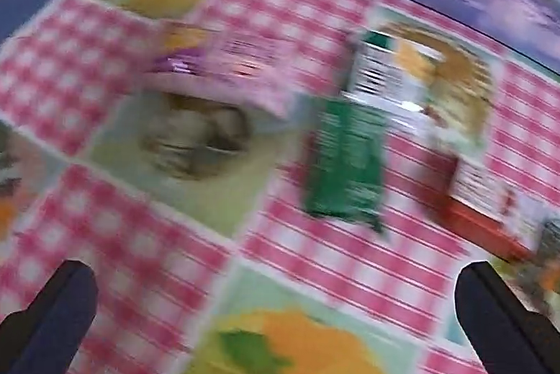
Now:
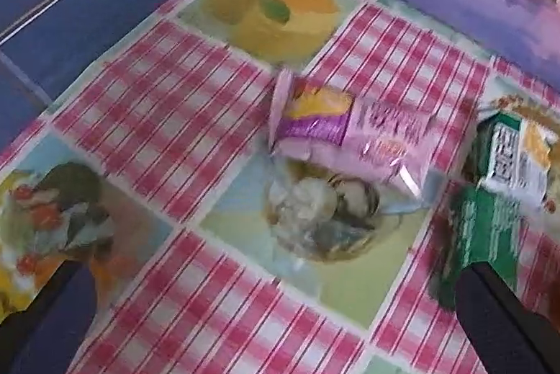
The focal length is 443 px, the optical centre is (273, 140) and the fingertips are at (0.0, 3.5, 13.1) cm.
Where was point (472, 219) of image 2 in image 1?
[332, 129]
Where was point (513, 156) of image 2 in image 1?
[383, 71]
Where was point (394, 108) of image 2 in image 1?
[258, 39]
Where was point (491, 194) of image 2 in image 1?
[352, 104]
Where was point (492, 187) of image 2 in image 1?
[356, 100]
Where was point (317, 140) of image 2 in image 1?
[178, 72]
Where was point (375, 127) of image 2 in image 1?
[229, 54]
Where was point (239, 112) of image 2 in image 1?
[126, 61]
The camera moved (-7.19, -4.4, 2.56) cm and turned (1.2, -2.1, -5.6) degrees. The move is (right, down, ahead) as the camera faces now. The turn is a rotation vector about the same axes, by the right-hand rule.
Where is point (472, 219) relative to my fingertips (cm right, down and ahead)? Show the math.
In image 1: (332, 129)
Lens distortion: too large to triangulate
Estimated depth ~ 23.9 cm
Right of the camera ~ 11.7 cm
Down from the camera ~ 4.6 cm
Offset = (right, down, depth) - fingertips = (11.7, 4.6, 23.9) - (0.0, 3.5, 13.1) = (11.7, 1.1, 10.8) cm
Between the fingers? no
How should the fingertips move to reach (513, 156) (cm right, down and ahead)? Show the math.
In image 1: (383, 71)
Lens distortion: too large to triangulate
Estimated depth ~ 26.8 cm
Right of the camera ~ 16.3 cm
Down from the camera ~ 1.1 cm
Offset = (right, down, depth) - fingertips = (16.3, 1.1, 26.8) - (0.0, 3.5, 13.1) = (16.3, -2.4, 13.7) cm
Between the fingers? no
